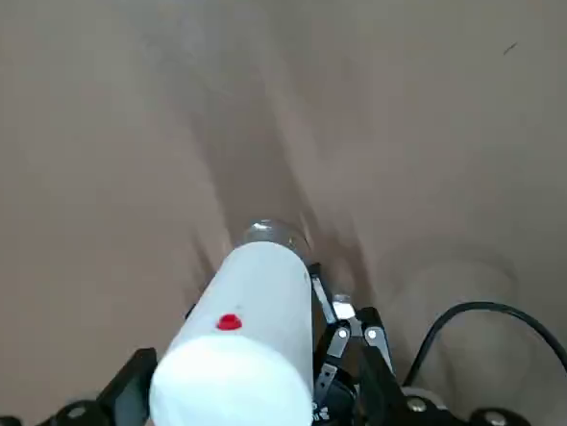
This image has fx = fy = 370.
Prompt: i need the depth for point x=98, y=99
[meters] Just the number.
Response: 0.276

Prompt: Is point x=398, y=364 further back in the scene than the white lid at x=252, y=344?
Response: yes

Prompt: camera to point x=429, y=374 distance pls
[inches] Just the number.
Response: 12.7

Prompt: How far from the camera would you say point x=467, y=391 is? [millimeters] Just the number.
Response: 325

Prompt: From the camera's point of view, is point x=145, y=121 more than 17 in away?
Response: no

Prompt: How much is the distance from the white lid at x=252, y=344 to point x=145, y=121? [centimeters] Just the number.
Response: 21.5

